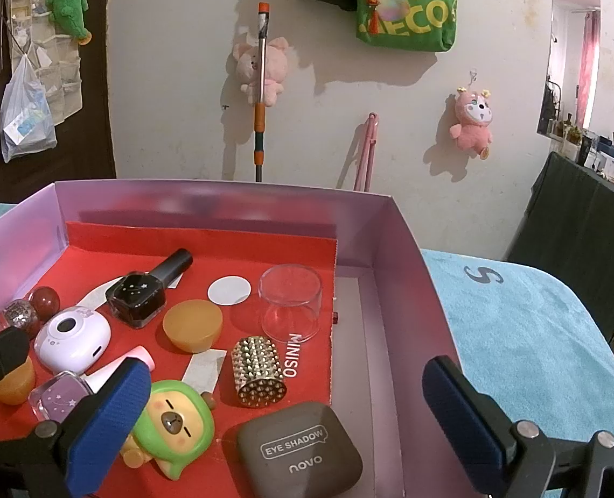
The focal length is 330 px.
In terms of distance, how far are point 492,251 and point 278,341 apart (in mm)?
1403

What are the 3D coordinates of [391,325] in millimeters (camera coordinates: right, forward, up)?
(54, 202, -48)

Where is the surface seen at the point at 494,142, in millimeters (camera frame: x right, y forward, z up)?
(723, 1078, 413)

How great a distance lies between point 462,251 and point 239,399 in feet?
4.520

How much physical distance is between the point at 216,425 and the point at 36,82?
39.61 inches

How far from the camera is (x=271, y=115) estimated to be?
1116 millimetres

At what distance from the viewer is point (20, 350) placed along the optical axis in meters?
0.099

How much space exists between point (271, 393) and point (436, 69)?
1.183 meters

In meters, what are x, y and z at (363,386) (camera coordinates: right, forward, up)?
(0.033, 0.176, -0.078)

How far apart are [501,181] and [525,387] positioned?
122.4cm

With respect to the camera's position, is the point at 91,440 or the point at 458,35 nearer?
the point at 91,440

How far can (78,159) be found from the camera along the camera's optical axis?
1.001 m

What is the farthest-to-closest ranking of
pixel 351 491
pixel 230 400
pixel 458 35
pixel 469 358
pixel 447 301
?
pixel 458 35, pixel 447 301, pixel 469 358, pixel 230 400, pixel 351 491

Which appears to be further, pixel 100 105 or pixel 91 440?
pixel 100 105

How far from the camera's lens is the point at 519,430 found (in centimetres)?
6.2

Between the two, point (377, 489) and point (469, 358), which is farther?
point (469, 358)

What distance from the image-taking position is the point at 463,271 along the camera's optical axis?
291mm

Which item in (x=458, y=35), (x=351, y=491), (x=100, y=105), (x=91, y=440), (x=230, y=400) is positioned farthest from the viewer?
(x=100, y=105)

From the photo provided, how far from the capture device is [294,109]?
1.099m

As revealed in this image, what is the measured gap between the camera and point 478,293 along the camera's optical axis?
0.261m

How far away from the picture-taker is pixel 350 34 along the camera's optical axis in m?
0.943

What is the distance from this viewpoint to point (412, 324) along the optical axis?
0.167 metres

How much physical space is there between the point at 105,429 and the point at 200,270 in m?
0.190
